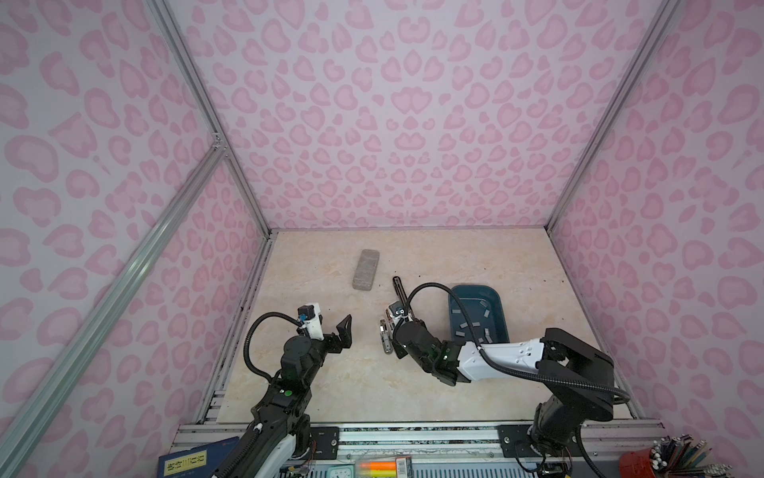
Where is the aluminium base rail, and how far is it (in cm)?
(603, 439), 76.0 cm
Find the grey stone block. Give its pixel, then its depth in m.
(365, 276), 1.046 m
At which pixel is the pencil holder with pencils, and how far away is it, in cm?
(674, 457), 62.6 cm
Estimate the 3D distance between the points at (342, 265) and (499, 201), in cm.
66.7
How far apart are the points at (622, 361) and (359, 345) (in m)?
0.804
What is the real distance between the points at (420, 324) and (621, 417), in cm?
59.7
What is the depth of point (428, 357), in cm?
64.2
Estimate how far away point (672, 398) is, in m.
0.747
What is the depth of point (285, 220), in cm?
123.9
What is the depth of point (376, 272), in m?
1.088
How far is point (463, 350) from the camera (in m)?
0.618
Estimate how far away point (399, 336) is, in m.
0.661
